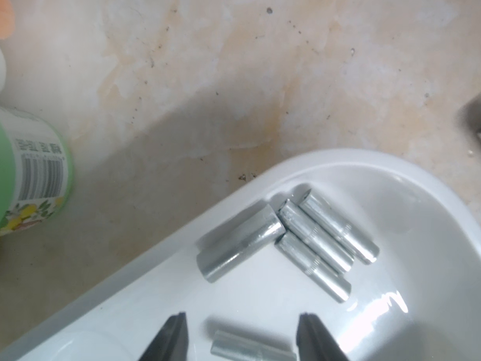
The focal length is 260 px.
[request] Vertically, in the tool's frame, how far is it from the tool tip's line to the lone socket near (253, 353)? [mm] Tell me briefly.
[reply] 61 mm down relative to the gripper axis.
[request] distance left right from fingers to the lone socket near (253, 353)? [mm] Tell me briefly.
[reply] Maybe 3 mm to the right.
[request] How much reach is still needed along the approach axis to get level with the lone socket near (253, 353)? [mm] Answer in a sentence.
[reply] I'd say 28 mm.
